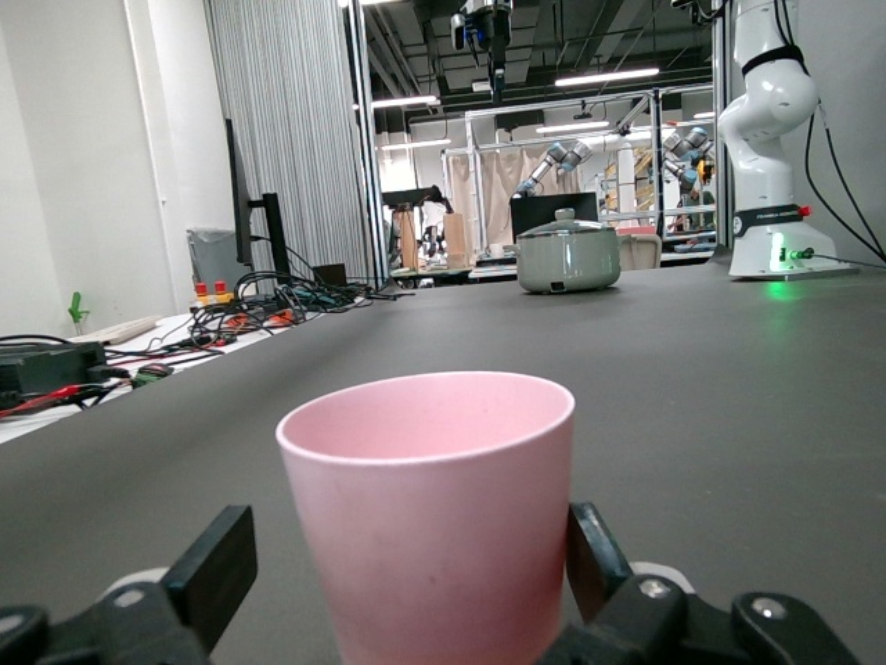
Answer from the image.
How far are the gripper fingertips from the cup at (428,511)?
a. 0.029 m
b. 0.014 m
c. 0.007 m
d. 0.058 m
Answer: d
